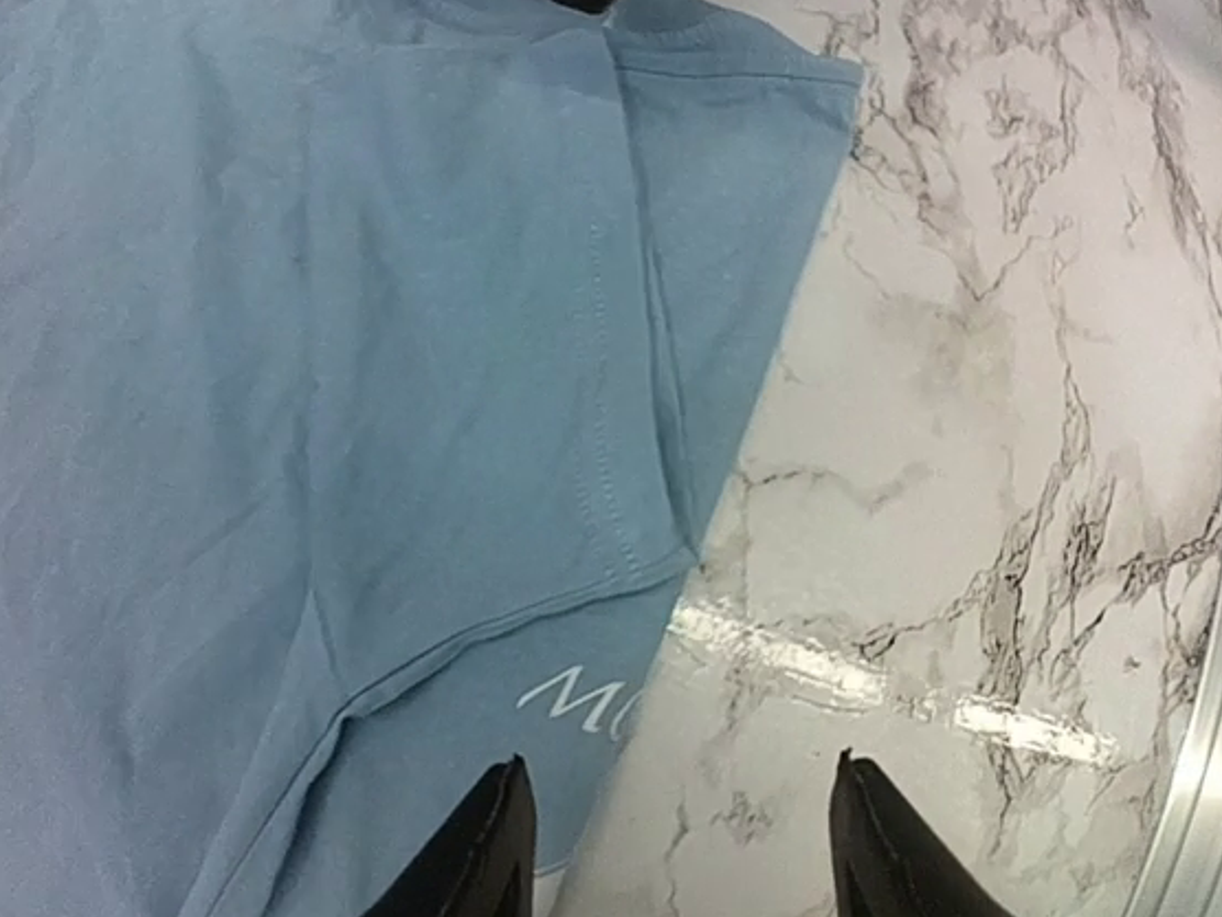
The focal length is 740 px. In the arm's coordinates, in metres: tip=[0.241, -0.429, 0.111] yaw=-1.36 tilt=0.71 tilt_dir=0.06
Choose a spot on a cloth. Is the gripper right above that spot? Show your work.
Cloth: pixel (381, 264)
Going straight down, the gripper lands at: (638, 710)
Gap right in the image: about -0.076 m
Gap up in the image: about 0.124 m
Image right, in the arm's axes = (cos(yaw), sin(yaw)) = (cos(-1.36), sin(-1.36)) = (0.209, -0.978)
Image up, in the arm's axes = (-sin(yaw), cos(yaw)) = (0.978, 0.209)
Move = gap right * image right + gap up * image up = -0.076 * (0.209, -0.978) + 0.124 * (0.978, 0.209) = (0.105, 0.100) m
New position = tip + move = (0.241, -0.429) + (0.105, 0.100) = (0.346, -0.329) m
Length of the move = sqrt(0.105^2 + 0.100^2) = 0.145 m
Lined up (within 0.02 m)? 0.145 >= 0.02, so no
